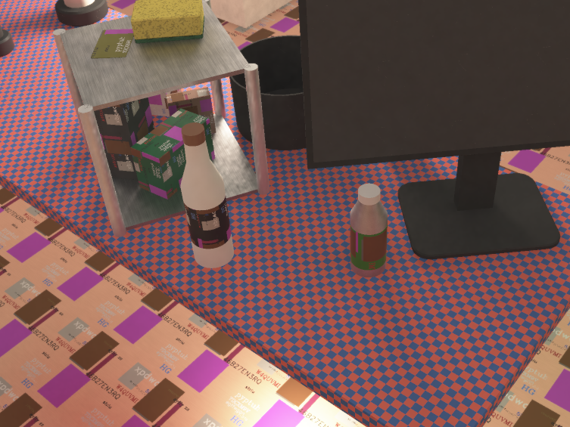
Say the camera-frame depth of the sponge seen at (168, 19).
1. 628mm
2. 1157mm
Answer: 2
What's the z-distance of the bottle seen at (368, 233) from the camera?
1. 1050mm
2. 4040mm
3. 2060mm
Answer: 1
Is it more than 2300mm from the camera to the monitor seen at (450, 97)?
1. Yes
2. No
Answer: 2
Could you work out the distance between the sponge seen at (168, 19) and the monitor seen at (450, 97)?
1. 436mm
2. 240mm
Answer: 1
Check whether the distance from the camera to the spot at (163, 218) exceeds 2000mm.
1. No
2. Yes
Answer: 1
